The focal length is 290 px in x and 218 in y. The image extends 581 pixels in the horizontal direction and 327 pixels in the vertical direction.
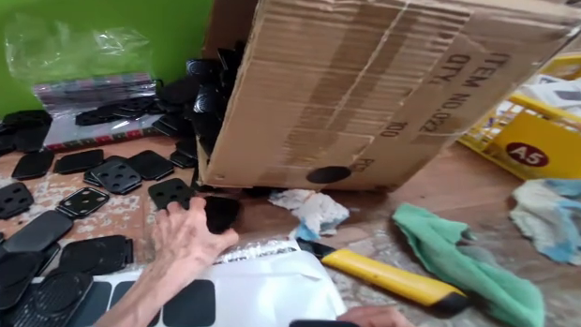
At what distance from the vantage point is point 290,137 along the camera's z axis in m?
0.32

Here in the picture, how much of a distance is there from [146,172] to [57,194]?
0.15m

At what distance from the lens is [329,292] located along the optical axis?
0.38 meters

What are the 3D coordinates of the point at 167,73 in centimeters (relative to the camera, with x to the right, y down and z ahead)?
(-26.1, -25.9, 57.3)

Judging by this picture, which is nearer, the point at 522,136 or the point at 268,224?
the point at 268,224

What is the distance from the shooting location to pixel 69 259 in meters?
0.33

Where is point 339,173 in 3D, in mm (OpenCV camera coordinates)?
(57, 15, 411)

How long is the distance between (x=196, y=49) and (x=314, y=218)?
487 millimetres

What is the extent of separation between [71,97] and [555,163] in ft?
2.76

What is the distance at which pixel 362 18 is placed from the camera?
0.23 metres

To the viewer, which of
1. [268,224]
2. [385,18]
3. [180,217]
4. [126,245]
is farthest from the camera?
[268,224]

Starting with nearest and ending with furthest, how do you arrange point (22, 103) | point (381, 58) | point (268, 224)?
point (381, 58) → point (268, 224) → point (22, 103)

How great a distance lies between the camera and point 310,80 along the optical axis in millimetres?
266

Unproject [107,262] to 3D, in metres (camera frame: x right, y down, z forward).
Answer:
(-0.221, 0.163, 0.340)

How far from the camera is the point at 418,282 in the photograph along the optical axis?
0.39 meters

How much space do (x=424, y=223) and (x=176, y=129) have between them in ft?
1.37

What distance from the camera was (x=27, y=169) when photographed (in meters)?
0.43

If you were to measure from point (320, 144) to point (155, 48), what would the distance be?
44.1 centimetres

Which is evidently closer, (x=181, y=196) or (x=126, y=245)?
(x=126, y=245)

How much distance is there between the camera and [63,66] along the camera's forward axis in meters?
0.44

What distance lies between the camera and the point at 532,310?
0.39 meters

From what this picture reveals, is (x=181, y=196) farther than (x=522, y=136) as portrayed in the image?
No

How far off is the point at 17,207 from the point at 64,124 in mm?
234
